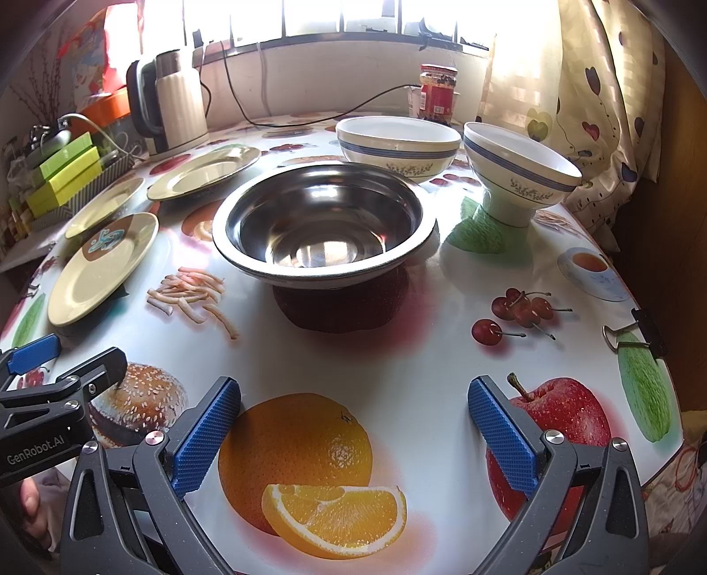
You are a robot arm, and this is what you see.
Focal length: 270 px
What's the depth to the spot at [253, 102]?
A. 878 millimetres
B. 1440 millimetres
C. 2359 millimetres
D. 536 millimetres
D.
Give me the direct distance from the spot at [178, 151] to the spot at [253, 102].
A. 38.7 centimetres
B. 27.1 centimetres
B.
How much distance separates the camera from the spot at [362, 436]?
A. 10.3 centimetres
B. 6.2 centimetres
A.
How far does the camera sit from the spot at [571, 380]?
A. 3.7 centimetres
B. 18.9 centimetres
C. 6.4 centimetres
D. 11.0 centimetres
D.
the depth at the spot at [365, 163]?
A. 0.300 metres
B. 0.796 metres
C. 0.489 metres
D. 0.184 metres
D.
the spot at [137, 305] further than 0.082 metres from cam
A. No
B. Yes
B.
